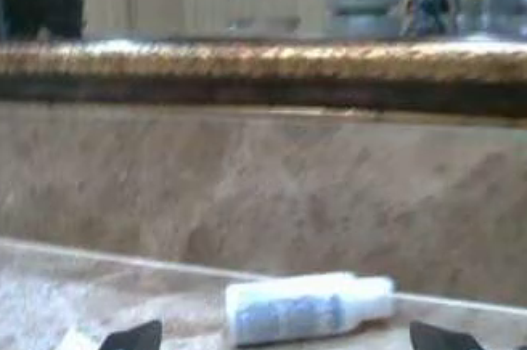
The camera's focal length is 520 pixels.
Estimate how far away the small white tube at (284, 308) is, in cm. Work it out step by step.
True size ≈ 13.8 cm
Edges: (226, 316), (391, 296)
Size in the image = √((391 - 226)² + (316 - 296)²) = 166 px
Depth = focal length · true size / size in the image = 520 · 13.8 / 166 = 43.2 cm
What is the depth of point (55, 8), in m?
1.692
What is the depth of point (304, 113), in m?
0.480
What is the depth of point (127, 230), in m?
0.564
